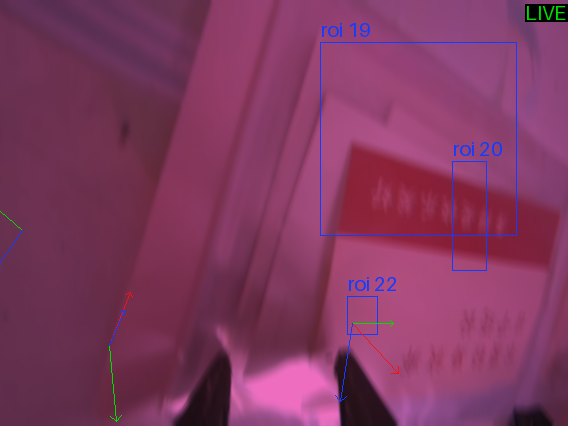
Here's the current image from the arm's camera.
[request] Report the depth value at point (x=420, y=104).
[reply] 12.3 centimeters from the camera.
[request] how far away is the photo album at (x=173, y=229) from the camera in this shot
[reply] Close to 8.3 centimeters.
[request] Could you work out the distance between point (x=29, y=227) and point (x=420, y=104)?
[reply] It's about 14.3 centimeters.
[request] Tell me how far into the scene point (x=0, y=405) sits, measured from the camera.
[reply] Somewhere near 7.2 centimeters.
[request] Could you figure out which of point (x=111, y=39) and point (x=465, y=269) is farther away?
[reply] Point (x=465, y=269) is further.
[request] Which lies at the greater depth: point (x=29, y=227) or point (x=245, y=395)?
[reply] It would be point (x=245, y=395).
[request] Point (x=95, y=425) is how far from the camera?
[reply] Approximately 8.3 centimeters.
